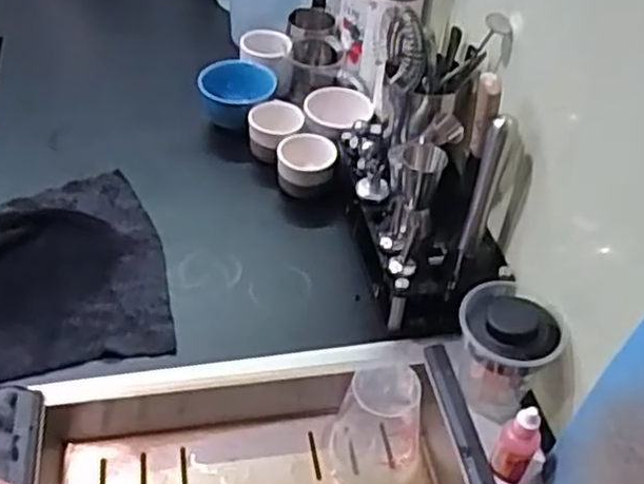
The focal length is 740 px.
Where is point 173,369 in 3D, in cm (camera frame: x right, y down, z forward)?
(-13.3, 11.4, 66.4)

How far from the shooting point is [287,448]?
2.202 feet

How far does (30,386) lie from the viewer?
64.0cm

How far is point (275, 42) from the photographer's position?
95.4 centimetres

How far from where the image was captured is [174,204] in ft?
2.704

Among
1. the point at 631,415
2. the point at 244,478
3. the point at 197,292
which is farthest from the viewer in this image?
the point at 197,292

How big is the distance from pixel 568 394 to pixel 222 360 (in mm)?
308

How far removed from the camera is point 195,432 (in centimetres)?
67.9

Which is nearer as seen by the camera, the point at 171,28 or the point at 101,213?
the point at 101,213

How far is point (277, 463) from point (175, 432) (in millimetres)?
98

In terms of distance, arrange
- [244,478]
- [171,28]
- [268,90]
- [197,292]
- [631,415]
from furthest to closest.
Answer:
[171,28]
[268,90]
[197,292]
[244,478]
[631,415]

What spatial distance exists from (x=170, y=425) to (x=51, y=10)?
0.834 meters

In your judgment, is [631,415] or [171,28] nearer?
[631,415]

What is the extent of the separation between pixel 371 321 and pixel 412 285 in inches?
2.77

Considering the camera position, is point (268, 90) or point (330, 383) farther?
point (268, 90)

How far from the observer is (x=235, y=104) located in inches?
35.27

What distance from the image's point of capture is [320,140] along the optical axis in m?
0.838

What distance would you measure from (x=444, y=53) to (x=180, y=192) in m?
0.332

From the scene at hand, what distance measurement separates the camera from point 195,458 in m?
0.658

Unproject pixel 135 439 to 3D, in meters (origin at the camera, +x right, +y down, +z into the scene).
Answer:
(-0.167, 0.177, 0.668)

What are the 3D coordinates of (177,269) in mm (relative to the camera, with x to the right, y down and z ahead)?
(-147, 28, 752)

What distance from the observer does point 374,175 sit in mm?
752

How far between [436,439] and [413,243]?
0.187 metres
